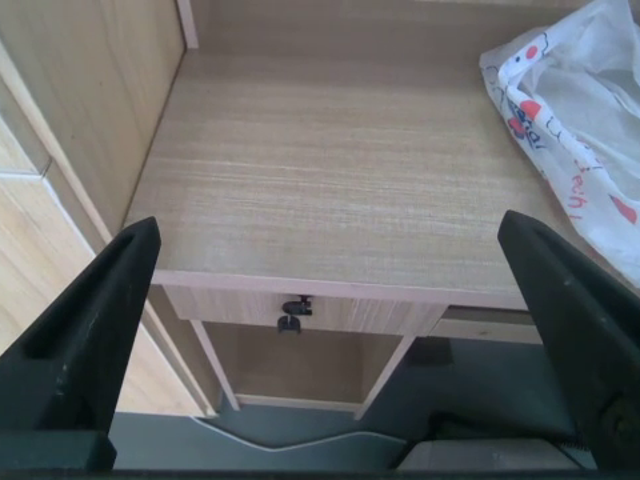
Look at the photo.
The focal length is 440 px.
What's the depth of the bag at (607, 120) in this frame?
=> Approx. 51.7 cm
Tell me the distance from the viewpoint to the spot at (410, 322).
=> Approx. 48.2 cm
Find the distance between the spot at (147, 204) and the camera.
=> Approx. 41.1 cm
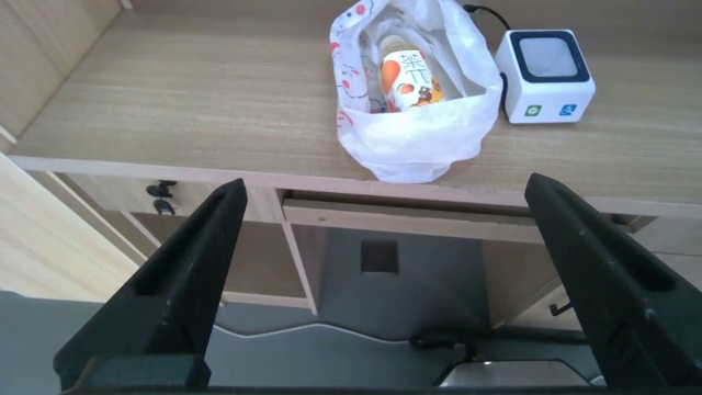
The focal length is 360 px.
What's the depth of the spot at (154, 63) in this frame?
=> Approx. 53.5 cm
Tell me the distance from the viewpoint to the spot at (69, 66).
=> Approx. 51.7 cm
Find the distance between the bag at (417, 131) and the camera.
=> Approx. 35.8 cm
